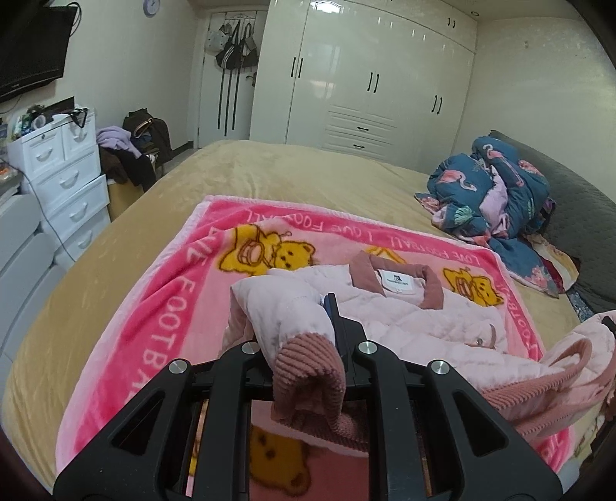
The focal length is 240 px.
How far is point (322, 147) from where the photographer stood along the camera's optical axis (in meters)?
2.445

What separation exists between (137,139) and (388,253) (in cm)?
196.6

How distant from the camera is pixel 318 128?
91.18 inches

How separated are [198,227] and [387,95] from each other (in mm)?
2440

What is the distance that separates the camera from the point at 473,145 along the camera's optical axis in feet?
4.022

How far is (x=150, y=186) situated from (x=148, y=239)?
1160 millimetres

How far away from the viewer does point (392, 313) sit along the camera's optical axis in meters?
0.368

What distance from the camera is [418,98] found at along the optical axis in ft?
6.765

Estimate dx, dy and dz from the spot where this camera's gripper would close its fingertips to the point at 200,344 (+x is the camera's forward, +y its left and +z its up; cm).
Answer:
(20.2, 17.4, -12.6)

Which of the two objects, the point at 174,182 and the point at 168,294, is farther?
the point at 174,182

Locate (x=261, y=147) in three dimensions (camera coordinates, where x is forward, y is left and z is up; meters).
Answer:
(1.397, 0.290, 0.620)

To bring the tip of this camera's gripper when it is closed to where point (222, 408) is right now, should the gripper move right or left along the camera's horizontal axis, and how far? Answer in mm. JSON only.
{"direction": "left", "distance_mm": 24}

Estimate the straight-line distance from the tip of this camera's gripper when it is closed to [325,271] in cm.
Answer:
36.3

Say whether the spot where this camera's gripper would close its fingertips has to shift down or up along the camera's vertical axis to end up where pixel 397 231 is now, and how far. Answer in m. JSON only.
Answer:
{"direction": "up", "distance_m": 0.079}

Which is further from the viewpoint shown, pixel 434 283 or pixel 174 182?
pixel 174 182

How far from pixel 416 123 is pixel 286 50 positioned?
1.628 m

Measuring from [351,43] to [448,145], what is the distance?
1.646 meters

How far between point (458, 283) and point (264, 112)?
2366 millimetres

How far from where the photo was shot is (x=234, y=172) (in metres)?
0.968

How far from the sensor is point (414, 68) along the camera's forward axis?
6.067ft

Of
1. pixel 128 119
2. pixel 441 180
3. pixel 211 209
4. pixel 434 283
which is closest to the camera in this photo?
pixel 434 283

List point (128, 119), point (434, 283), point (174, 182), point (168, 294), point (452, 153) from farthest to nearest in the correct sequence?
point (452, 153) → point (128, 119) → point (174, 182) → point (434, 283) → point (168, 294)

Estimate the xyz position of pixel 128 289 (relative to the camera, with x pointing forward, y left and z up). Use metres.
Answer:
(0.380, 0.367, -0.091)

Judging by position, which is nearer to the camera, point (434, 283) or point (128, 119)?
point (434, 283)

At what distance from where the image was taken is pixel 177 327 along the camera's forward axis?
345 mm

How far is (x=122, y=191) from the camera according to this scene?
3.737ft

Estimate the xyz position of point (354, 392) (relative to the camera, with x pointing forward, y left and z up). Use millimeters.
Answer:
(68, -16, -50)
